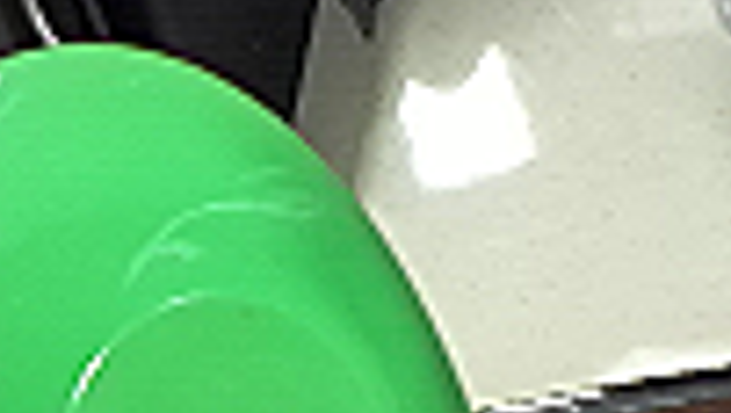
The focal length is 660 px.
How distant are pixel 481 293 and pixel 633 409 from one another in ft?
0.785

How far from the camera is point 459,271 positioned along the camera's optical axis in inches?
32.62

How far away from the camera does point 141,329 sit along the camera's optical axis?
18.5 centimetres

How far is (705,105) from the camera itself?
0.732 m

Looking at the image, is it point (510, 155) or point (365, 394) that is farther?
point (510, 155)

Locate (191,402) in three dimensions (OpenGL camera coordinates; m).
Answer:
(-0.049, -0.055, -0.180)

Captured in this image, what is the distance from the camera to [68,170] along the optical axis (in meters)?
0.174

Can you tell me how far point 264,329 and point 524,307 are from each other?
2.282 feet

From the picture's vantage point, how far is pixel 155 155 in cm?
17.2

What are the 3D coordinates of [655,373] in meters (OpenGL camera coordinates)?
(0.355, -0.206, -0.818)

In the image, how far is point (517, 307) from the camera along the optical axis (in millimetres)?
828

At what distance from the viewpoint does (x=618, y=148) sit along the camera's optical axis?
0.758m

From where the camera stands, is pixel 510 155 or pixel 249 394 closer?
pixel 249 394

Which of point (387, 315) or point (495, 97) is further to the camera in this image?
point (495, 97)

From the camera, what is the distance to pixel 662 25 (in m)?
0.716

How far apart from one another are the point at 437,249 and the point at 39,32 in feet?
1.749

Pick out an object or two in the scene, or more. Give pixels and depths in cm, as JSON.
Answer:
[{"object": "light green bowl", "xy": [90, 344], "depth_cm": 18.5}]

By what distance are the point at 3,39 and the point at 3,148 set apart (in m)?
0.283
